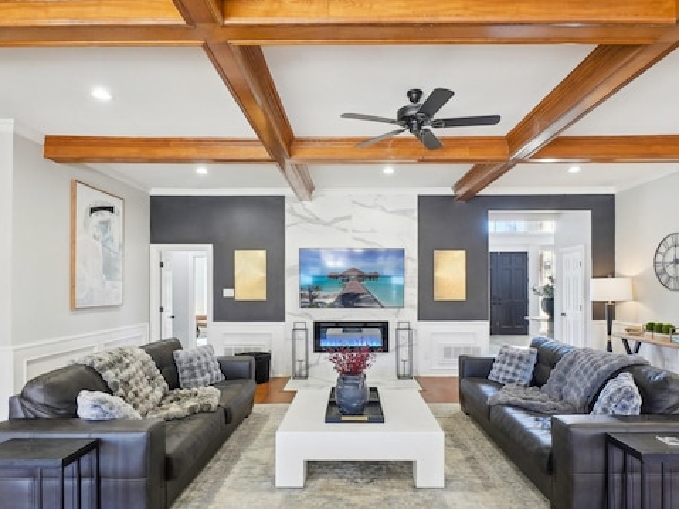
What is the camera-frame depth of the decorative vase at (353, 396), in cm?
341.2
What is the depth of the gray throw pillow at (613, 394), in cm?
287.7
